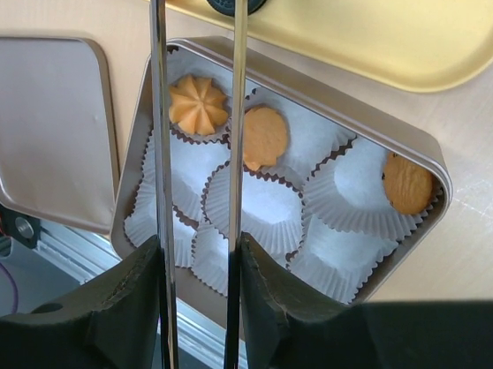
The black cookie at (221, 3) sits 157 mm from the gripper's fingertips.
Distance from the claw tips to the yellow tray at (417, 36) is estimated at 164 mm.
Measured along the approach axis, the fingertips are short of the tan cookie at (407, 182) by 48 mm.
